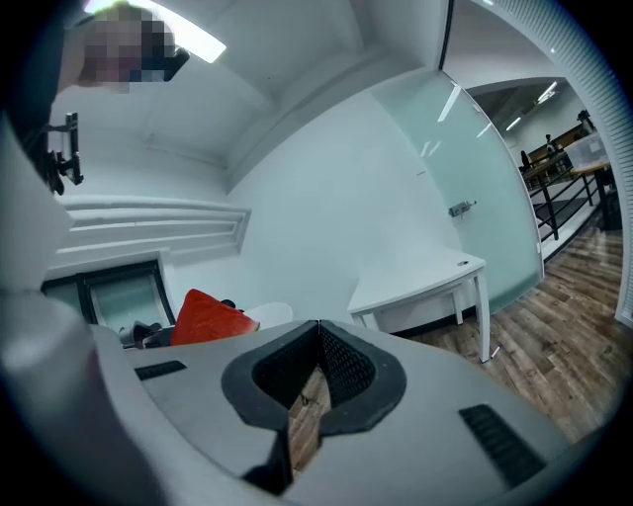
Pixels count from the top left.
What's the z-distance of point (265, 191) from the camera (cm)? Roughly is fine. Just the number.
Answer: 166
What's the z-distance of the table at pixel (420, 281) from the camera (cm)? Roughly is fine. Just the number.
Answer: 69
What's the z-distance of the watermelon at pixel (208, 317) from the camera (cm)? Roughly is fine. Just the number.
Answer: 10
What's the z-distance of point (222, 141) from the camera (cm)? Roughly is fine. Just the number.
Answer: 177
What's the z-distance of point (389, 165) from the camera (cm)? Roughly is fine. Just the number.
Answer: 112
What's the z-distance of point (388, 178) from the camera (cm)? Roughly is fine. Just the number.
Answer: 114
